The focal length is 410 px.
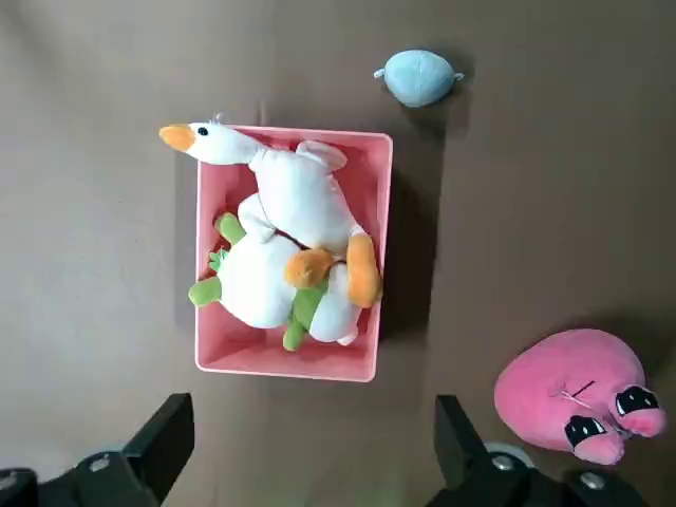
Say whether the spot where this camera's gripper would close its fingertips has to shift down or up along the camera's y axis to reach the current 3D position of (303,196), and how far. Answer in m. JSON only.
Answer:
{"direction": "up", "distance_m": 0.128}

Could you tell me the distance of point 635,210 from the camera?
59.3 centimetres

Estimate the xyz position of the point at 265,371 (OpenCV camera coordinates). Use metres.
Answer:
(-0.099, 0.155, 0.546)

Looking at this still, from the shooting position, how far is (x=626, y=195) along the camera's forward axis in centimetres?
59.0

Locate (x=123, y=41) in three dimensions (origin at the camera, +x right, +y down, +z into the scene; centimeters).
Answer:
(-31.5, -31.1, 59.0)

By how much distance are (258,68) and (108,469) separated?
1.942ft

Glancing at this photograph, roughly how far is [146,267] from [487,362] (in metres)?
0.549

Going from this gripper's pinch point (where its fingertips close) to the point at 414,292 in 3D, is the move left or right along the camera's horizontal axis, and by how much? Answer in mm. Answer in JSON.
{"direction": "right", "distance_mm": 123}

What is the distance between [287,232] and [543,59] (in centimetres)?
43.3

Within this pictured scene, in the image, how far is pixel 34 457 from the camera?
26.81 inches

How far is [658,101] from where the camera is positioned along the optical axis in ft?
1.877

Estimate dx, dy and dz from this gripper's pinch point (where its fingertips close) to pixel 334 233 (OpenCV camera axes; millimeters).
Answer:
(2, -82, 378)

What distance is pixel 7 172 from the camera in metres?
0.621

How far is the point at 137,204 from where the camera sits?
2.035 feet

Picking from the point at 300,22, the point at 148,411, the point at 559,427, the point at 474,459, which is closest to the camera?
the point at 474,459

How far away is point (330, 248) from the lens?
539 mm

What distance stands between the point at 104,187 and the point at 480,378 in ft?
2.129

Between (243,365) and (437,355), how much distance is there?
0.293 meters

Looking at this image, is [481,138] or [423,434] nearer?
[481,138]

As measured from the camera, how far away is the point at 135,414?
2.181 ft

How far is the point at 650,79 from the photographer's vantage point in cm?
56.9

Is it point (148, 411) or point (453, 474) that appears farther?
point (148, 411)

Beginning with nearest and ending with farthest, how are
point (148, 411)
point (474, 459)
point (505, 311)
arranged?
1. point (474, 459)
2. point (505, 311)
3. point (148, 411)

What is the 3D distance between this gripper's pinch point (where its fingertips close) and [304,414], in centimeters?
53.9

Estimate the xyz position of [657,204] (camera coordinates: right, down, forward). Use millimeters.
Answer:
(463, -74, 590)

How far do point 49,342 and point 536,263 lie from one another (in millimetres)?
774
